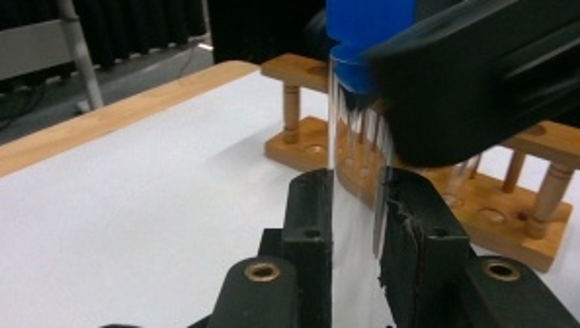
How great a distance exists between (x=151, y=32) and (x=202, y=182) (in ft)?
7.359

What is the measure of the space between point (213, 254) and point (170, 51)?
2357 millimetres

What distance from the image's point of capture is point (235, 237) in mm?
297

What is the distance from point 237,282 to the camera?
0.068 meters

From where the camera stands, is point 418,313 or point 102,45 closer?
point 418,313

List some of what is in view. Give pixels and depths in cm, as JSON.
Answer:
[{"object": "test tube", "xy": [352, 200], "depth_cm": 8.1}, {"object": "bright blue cap", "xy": [370, 6], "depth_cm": 6.3}]

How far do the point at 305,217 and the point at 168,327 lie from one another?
189mm

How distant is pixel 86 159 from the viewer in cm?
38.6

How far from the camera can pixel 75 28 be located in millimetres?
1600

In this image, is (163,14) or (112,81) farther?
(163,14)

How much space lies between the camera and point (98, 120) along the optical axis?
1.612 feet

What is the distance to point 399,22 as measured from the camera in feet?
0.211

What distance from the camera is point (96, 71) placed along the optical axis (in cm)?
220.8

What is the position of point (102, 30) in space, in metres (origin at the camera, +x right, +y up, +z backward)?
(-0.904, 0.644, -2.155)

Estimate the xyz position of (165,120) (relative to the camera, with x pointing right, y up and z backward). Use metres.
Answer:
(-0.127, 0.044, -0.447)

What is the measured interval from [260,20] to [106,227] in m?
1.158

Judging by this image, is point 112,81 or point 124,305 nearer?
point 124,305

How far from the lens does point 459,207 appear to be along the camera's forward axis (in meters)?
0.298
